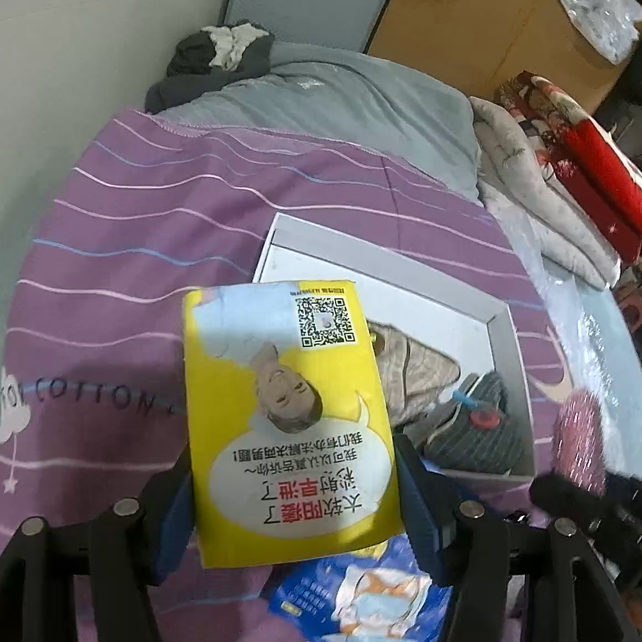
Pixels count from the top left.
Prompt: I'm curious how wide the yellow packet at [287, 416] is.
Response: 6.3 centimeters

Prompt: How far does the purple bedspread at [161, 211] sit from the blue packet at [367, 609]?
Response: 31.5 centimeters

Prompt: Which one is farther, camera-wise: the yellow packet at [287, 416] or the blue packet at [367, 609]?
Response: the blue packet

